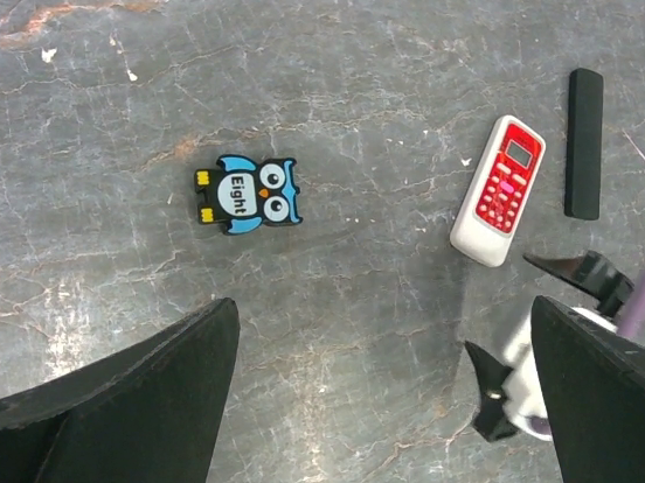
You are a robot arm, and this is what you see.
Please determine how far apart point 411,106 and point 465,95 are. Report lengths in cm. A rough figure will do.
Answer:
Roughly 6 centimeters
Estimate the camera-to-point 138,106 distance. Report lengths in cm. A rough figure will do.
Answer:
Roughly 36 centimeters
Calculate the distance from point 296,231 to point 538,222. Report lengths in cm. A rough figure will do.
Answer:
Roughly 23 centimeters
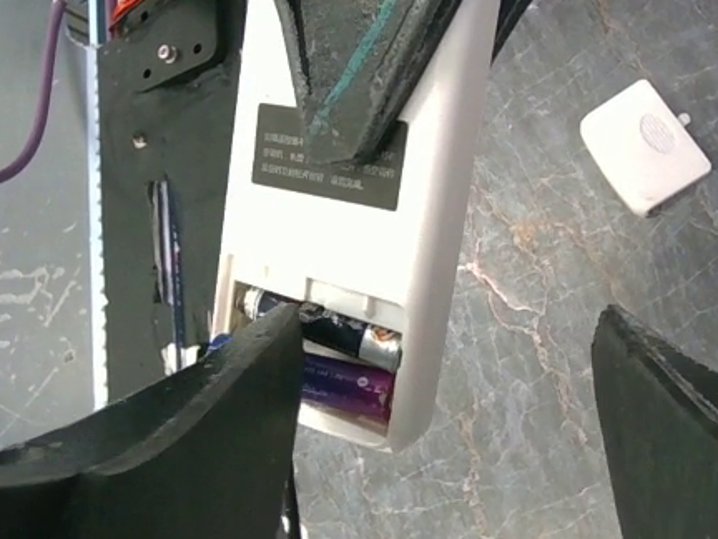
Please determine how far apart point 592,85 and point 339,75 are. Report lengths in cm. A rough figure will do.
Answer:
Roughly 20 centimeters
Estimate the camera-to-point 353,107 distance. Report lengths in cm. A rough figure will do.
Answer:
Roughly 13 centimeters
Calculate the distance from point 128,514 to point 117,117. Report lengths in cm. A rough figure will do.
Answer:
Roughly 42 centimeters
